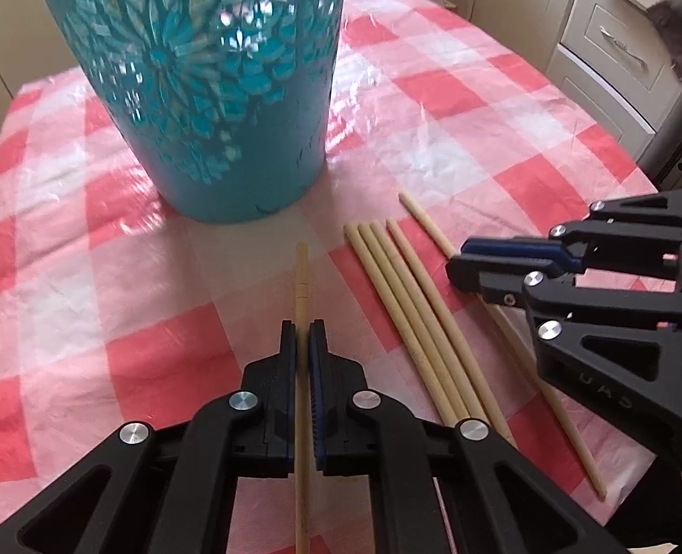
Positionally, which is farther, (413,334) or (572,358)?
(413,334)

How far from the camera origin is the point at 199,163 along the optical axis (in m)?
0.126

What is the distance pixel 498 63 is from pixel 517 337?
259mm

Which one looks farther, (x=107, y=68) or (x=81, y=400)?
(x=81, y=400)

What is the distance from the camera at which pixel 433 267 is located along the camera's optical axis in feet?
0.544

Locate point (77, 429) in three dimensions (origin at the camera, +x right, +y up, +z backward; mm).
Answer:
(-112, -72, -112)

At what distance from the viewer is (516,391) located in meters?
0.139

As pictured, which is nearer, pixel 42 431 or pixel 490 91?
pixel 42 431

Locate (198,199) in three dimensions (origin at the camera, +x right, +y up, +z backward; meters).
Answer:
(-0.065, 0.035, -0.150)

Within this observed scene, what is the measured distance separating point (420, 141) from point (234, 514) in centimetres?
22.0

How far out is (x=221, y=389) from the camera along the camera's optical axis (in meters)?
0.132

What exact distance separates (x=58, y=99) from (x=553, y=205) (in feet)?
1.338

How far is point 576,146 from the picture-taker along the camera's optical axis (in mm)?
216

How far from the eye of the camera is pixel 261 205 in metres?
0.163

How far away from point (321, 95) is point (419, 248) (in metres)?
0.086

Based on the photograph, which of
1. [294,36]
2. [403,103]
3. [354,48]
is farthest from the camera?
[354,48]

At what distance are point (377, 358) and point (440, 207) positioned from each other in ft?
0.290

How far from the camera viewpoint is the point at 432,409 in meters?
0.135

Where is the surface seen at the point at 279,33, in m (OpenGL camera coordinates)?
(-0.017, 0.074, -0.087)

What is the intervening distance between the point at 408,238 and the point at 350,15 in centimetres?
26.8

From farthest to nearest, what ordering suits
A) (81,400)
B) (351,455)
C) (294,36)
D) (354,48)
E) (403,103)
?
(354,48)
(403,103)
(81,400)
(294,36)
(351,455)

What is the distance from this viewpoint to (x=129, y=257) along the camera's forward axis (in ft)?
0.507

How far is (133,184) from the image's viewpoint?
175 mm
